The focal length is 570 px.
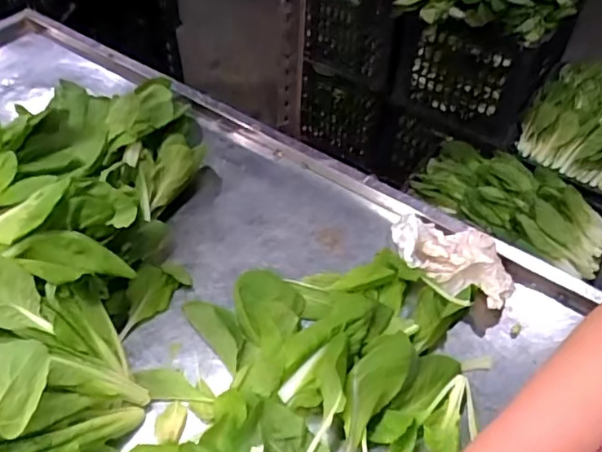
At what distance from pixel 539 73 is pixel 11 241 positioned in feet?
4.071

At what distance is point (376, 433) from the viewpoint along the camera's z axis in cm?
54.3

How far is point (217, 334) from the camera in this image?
0.601 meters

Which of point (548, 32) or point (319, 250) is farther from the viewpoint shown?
point (548, 32)

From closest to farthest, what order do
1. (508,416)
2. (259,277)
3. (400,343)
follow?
(508,416), (400,343), (259,277)

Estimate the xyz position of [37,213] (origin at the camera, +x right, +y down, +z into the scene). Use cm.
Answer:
(-23.4, -1.1, 51.2)

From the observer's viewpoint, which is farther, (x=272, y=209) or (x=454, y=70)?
(x=454, y=70)

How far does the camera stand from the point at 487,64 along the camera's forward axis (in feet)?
3.983

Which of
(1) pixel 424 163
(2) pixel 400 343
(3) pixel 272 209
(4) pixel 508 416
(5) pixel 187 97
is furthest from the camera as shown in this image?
(1) pixel 424 163

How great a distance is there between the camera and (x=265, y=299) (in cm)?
62.1

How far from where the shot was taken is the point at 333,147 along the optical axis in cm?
161.7

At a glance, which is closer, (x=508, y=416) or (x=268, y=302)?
(x=508, y=416)

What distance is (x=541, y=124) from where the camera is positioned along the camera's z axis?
1319mm

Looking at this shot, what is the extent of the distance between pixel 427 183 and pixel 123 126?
76.8 cm

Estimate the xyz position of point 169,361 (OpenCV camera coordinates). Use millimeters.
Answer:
(-136, 139, 591)

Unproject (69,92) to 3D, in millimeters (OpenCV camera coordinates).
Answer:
(-273, -158, 679)

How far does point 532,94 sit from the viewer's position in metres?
1.382

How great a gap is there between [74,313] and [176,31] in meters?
1.337

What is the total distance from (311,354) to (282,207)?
0.720 feet

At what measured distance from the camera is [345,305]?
628mm

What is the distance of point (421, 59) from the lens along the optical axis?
1.274 meters

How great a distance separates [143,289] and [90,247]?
9.9 centimetres

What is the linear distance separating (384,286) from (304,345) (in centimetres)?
12.7
